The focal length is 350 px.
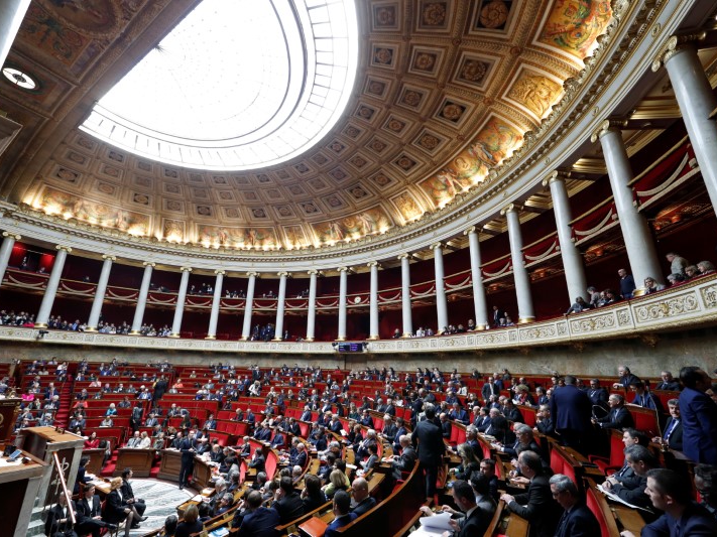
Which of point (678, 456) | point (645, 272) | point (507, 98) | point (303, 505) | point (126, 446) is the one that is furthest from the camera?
point (507, 98)

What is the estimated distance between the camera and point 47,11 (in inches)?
440

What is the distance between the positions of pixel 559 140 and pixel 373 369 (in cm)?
1353

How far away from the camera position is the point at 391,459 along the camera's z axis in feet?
17.1

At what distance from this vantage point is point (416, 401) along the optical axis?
28.6ft

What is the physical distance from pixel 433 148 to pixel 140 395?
1759 cm

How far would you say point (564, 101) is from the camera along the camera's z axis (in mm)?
11509

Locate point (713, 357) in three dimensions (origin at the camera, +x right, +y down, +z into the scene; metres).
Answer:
(6.72, 1.69, 7.03)

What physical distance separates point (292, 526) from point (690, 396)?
3898mm

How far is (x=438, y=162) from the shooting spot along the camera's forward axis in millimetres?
18049

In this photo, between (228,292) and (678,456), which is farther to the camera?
(228,292)

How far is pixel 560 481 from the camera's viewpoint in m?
2.35

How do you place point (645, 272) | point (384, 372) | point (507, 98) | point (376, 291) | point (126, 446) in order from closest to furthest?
point (645, 272), point (126, 446), point (507, 98), point (384, 372), point (376, 291)

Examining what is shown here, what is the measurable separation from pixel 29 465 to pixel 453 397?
841 centimetres

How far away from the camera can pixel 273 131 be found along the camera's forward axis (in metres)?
19.7

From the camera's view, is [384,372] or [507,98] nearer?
[507,98]

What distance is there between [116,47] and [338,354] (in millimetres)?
17779

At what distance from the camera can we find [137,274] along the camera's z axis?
1026 inches

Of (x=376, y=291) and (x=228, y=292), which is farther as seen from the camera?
(x=228, y=292)

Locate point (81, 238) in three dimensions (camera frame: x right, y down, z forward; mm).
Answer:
(-17754, -1935, 21479)

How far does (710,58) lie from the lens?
31.5 feet

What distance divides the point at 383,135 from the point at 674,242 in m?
12.2

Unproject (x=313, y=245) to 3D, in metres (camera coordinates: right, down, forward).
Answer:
(-3.39, -1.70, 25.50)
